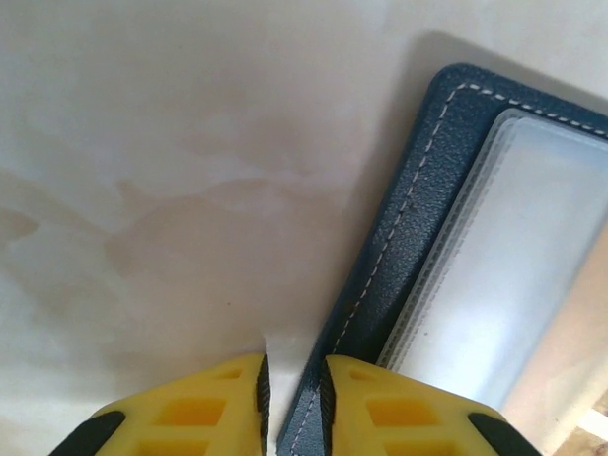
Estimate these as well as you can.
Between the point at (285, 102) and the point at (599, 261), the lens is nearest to the point at (285, 102).
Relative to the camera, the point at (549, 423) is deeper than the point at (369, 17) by 51 mm.
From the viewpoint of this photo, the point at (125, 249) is 73 mm away.
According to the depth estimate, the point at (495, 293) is 91 mm from the camera.
